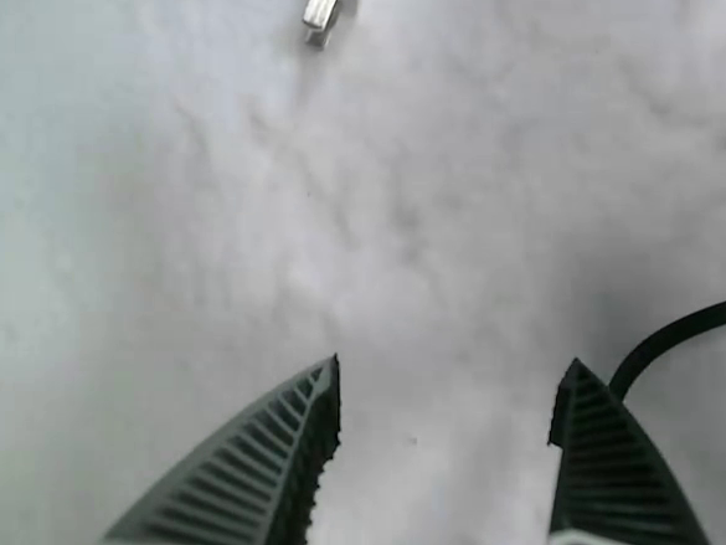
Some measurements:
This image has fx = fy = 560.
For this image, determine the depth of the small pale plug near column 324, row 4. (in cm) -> about 12.8cm
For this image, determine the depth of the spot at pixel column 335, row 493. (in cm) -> about 14.6cm
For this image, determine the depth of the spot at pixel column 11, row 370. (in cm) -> about 16.9cm
